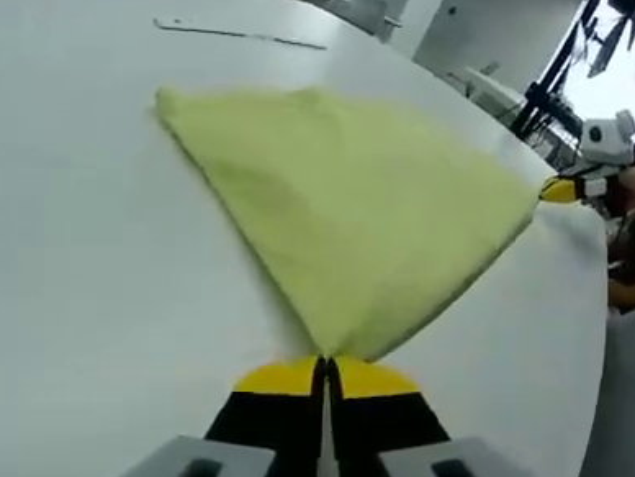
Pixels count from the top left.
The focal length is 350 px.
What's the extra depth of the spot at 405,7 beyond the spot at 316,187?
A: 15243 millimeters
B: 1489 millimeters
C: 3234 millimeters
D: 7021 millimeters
C
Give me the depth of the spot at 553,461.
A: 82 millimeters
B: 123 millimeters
B
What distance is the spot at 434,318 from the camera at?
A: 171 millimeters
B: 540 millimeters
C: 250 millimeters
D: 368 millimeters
A
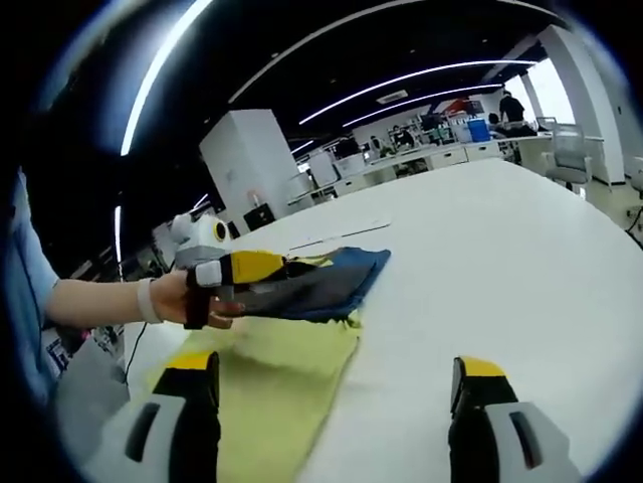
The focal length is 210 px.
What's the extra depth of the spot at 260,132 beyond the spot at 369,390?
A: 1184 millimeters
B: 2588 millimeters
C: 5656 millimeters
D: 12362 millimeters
B
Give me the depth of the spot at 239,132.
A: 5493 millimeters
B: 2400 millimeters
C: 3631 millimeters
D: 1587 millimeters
B
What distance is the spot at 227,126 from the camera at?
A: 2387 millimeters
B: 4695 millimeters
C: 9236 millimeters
A
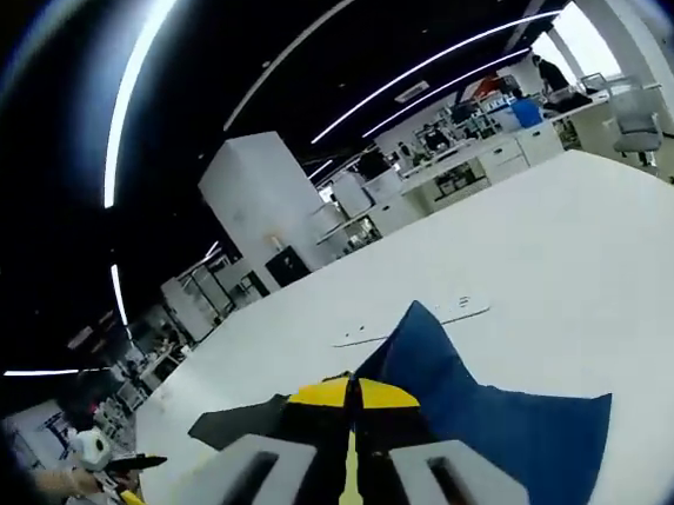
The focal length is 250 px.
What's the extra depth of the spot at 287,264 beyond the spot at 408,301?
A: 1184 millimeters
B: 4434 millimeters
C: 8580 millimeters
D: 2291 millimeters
D
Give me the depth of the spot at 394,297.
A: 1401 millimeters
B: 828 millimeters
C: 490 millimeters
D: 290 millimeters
C
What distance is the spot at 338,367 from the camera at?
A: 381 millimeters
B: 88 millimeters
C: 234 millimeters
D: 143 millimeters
A
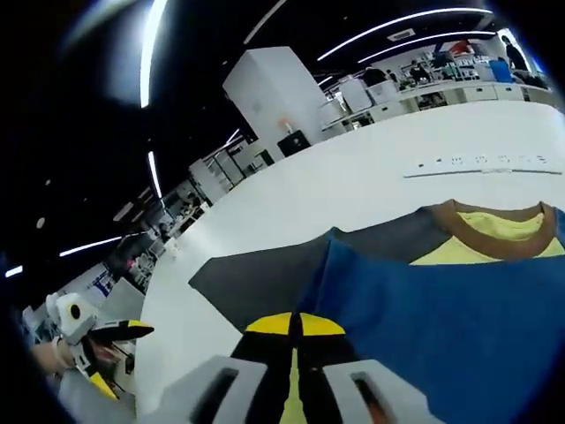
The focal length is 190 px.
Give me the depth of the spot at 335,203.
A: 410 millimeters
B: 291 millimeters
B
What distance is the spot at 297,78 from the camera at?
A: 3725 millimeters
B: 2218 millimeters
B
